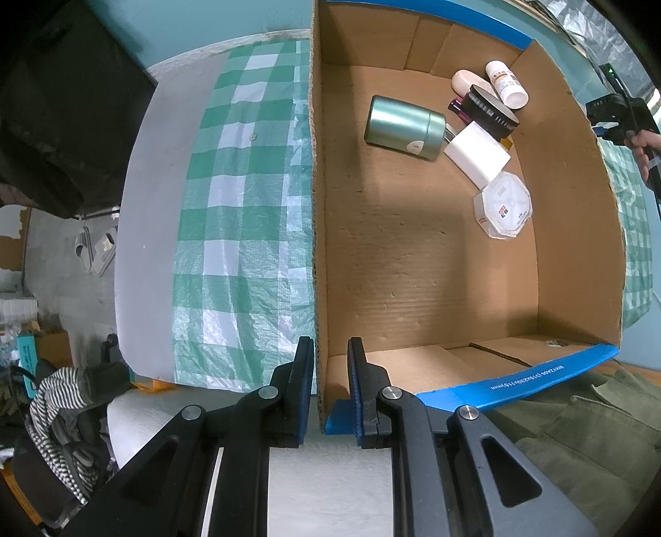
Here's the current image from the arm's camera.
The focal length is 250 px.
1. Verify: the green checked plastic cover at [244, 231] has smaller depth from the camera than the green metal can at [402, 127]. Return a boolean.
False
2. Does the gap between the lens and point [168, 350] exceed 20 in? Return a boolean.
False
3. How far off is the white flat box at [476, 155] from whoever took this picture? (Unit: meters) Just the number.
0.177
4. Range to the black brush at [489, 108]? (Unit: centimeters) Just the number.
15.4
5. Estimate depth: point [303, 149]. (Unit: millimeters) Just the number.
202
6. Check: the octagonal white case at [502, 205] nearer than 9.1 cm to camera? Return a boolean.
False
